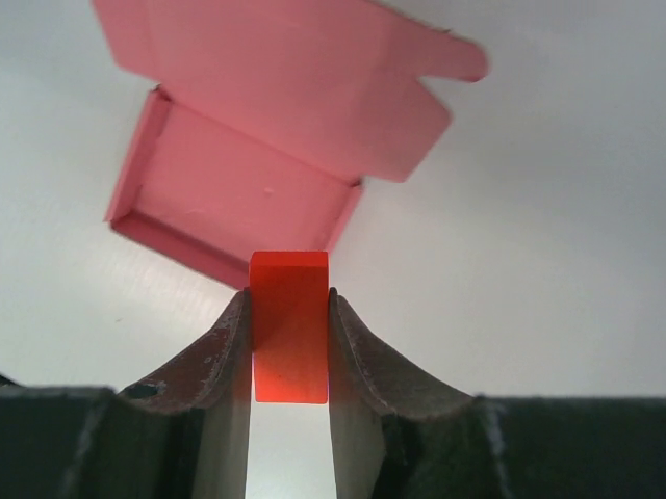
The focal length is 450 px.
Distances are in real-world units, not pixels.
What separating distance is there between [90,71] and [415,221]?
213 millimetres

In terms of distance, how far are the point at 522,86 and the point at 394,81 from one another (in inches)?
4.53

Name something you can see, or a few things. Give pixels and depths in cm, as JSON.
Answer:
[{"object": "paper box", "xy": [233, 198], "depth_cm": 26.6}, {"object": "little red block", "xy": [289, 343], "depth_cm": 13.7}]

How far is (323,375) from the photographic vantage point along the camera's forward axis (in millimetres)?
139

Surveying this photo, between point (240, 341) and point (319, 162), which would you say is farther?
point (319, 162)

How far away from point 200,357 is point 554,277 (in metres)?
0.239

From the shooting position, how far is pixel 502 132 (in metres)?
0.254

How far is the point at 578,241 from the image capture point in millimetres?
265

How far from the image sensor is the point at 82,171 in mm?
268

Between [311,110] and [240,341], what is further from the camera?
[311,110]

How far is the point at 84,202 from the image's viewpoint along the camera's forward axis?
0.891 ft

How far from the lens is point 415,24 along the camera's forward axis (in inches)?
5.64

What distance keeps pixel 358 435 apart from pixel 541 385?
250 millimetres

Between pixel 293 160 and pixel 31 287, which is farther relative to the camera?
pixel 31 287

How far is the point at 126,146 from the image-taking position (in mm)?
263

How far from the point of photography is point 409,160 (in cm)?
21.3

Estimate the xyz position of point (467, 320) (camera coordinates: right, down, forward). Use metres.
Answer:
(0.081, 0.043, 0.278)

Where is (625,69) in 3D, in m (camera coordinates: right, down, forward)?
(0.153, -0.095, 0.246)
